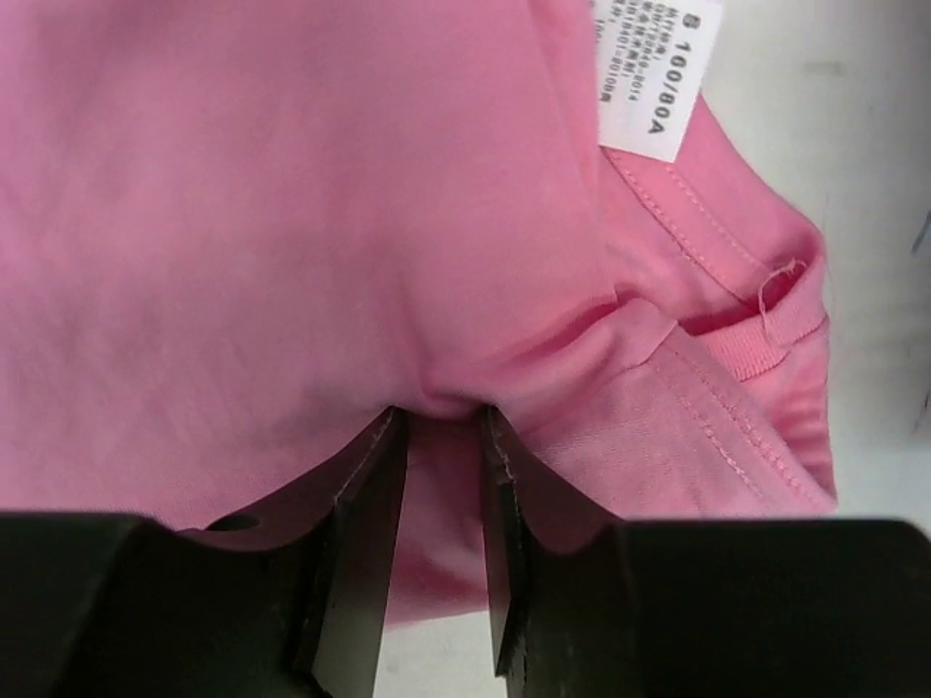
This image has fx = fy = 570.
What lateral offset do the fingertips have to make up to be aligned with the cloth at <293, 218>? 3.3 cm left
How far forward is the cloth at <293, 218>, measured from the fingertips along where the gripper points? 2.3 cm
